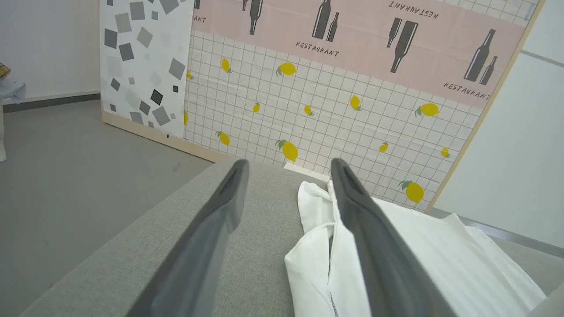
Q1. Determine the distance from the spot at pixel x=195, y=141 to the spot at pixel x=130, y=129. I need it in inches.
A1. 17.1 inches

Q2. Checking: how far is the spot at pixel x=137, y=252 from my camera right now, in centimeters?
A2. 25.2 centimeters

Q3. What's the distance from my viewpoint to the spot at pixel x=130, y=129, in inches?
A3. 49.3 inches

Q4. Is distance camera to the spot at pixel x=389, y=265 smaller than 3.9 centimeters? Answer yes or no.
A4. no

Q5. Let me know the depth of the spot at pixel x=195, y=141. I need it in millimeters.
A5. 1165 millimeters

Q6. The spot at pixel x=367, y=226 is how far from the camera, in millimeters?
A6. 90 millimeters

